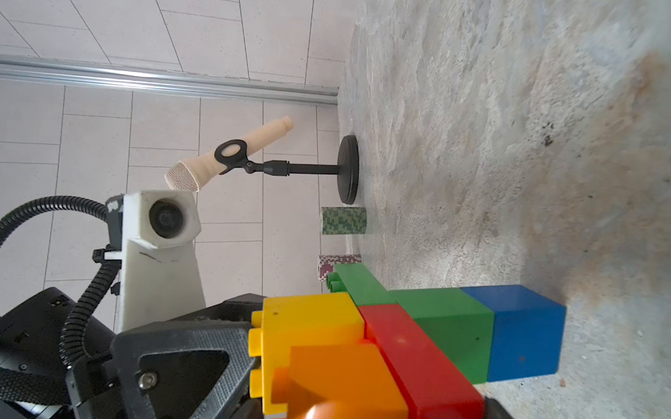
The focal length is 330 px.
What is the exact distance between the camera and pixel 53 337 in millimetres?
232

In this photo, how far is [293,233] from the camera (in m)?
0.755

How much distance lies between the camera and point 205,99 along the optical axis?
0.809m

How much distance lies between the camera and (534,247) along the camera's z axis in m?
0.165

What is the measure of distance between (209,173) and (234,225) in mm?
202

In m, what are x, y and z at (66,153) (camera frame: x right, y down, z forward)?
(-0.548, -0.105, 0.740)

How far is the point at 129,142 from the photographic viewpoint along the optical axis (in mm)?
762

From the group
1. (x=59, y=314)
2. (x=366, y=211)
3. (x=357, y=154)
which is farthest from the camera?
(x=357, y=154)

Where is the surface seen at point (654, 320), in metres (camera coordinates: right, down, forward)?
(0.116, 0.037, 0.106)

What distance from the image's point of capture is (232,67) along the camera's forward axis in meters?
0.764

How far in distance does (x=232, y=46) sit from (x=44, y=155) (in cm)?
43.4

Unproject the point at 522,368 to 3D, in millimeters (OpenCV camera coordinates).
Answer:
(89, 71, 145)

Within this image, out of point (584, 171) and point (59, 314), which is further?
point (59, 314)

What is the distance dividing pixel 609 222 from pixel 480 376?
83 mm

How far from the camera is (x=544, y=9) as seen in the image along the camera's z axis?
6.42 inches

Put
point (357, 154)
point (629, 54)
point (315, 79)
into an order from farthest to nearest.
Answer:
point (315, 79) → point (357, 154) → point (629, 54)

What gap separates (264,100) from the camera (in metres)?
0.829

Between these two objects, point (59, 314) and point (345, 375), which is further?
point (59, 314)

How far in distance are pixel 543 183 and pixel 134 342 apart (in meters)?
0.211

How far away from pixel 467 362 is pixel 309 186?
0.667m

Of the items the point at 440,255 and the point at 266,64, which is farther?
the point at 266,64

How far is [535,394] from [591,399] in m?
0.035

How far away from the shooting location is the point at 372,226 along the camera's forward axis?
47.9 centimetres
